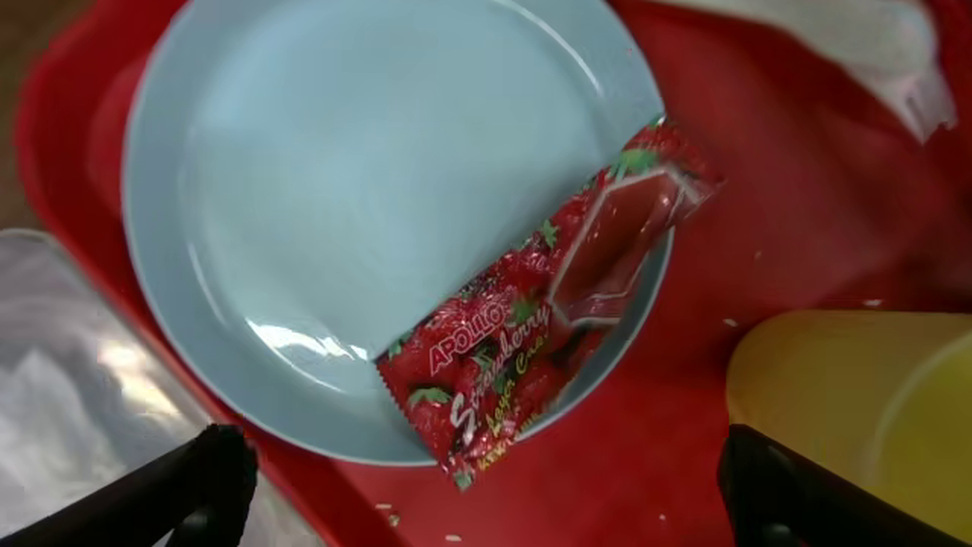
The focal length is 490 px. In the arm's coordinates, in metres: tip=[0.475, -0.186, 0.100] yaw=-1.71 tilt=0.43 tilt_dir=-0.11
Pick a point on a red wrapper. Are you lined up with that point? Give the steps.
Red wrapper: pixel (549, 310)
Going straight down, the gripper lands at: (485, 365)
Gap right in the image ≈ 0.021 m
Gap up in the image ≈ 0.020 m
Image right, in the arm's axes = (cos(yaw), sin(yaw)) = (cos(-1.71), sin(-1.71)) = (-0.139, -0.990)
Image up, in the arm's axes = (-sin(yaw), cos(yaw)) = (0.990, -0.139)
Move = gap right · image right + gap up · image up = 0.021 · (-0.139, -0.990) + 0.020 · (0.990, -0.139) = (0.017, -0.024) m
Goal = tip + move = (0.475, -0.186) + (0.017, -0.024) = (0.492, -0.210) m
Length of the move = √(0.017² + (-0.024)²) = 0.029 m
Lined up (within 0.02 m)? 0.029 ≥ 0.02, so no
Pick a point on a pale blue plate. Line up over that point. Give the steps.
Pale blue plate: pixel (350, 181)
Going straight down, the gripper lands at: (485, 365)
Gap right in the image ≈ -0.053 m
Gap up in the image ≈ 0.067 m
Image right, in the arm's axes = (cos(yaw), sin(yaw)) = (cos(-1.71), sin(-1.71)) = (-0.139, -0.990)
Image up, in the arm's axes = (-sin(yaw), cos(yaw)) = (0.990, -0.139)
Move = gap right · image right + gap up · image up = -0.053 · (-0.139, -0.990) + 0.067 · (0.990, -0.139) = (0.074, 0.043) m
Goal = tip + move = (0.475, -0.186) + (0.074, 0.043) = (0.549, -0.143) m
Length of the move = √(0.074² + 0.043²) = 0.086 m
Already lined up (within 0.02 m)? 0.086 ≥ 0.02, so no
